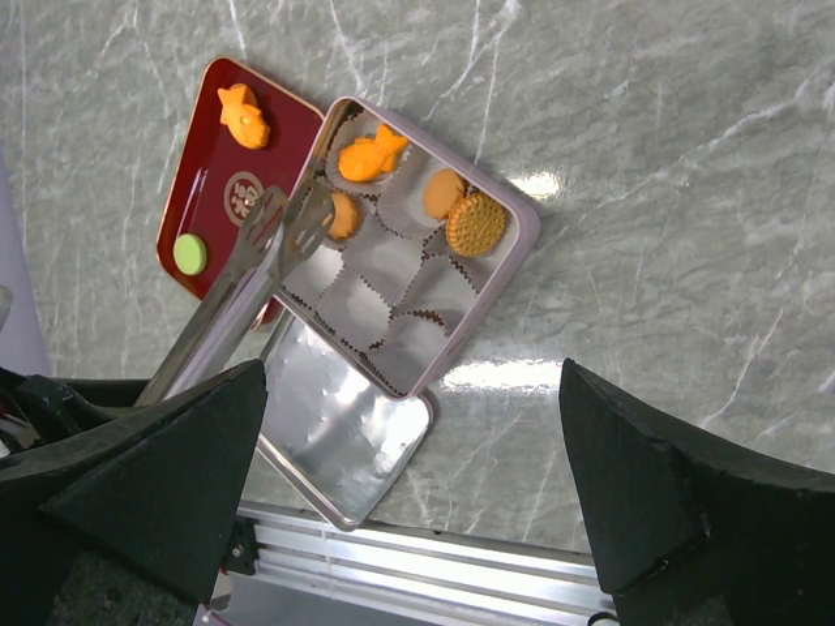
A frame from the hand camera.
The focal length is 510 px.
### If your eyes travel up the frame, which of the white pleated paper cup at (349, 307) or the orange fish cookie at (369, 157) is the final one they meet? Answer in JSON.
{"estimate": "the orange fish cookie"}

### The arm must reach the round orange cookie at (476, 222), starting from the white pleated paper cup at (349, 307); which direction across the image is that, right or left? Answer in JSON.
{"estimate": "right"}

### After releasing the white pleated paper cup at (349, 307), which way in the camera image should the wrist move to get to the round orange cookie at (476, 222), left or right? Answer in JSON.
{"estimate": "right"}

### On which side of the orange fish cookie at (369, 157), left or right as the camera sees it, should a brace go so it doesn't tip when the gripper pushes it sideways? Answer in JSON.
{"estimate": "left"}

